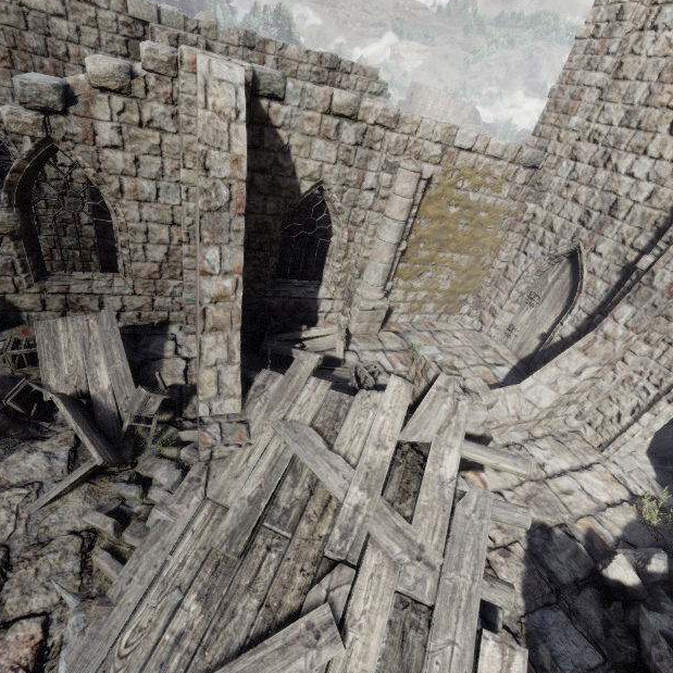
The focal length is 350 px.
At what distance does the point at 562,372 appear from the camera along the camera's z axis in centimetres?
880

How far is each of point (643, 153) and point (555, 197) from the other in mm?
2225

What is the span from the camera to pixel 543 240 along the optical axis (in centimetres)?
1084

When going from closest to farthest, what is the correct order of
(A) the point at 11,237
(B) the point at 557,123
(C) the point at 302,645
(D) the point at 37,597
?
(C) the point at 302,645
(D) the point at 37,597
(A) the point at 11,237
(B) the point at 557,123

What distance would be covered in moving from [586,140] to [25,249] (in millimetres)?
14118

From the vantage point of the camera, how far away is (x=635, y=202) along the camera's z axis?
28.1 ft

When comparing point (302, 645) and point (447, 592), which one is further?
point (447, 592)

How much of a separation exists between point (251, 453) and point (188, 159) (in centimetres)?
594

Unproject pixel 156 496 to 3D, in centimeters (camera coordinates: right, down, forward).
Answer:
(-279, 246, 537)

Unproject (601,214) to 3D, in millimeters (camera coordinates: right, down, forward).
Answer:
(7056, -3247, 9278)

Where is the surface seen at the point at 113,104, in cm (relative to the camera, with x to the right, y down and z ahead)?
(-410, -426, 631)

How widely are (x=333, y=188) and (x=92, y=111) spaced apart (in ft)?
16.4

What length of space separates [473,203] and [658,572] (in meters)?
9.28

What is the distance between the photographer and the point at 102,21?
8.20m

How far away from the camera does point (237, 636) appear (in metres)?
4.22

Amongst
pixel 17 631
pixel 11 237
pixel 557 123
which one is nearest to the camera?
pixel 17 631

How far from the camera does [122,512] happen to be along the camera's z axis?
18.0 ft

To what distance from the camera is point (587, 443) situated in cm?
954

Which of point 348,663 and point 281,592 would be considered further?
point 281,592

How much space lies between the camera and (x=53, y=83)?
5891 millimetres

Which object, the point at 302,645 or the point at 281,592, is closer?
the point at 302,645

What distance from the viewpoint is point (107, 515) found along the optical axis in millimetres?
5383

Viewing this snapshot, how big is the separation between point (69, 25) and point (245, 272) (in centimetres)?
690
